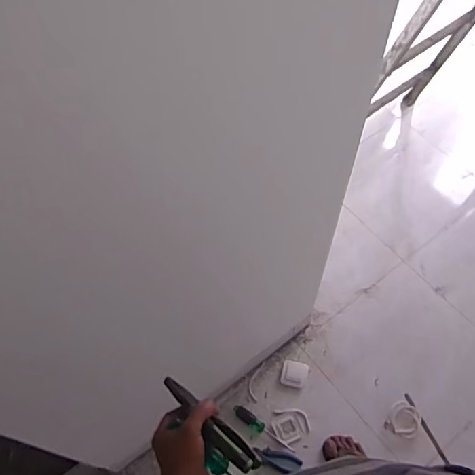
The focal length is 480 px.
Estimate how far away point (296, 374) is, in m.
1.550
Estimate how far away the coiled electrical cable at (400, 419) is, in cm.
147.3
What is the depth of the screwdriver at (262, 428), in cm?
148.6
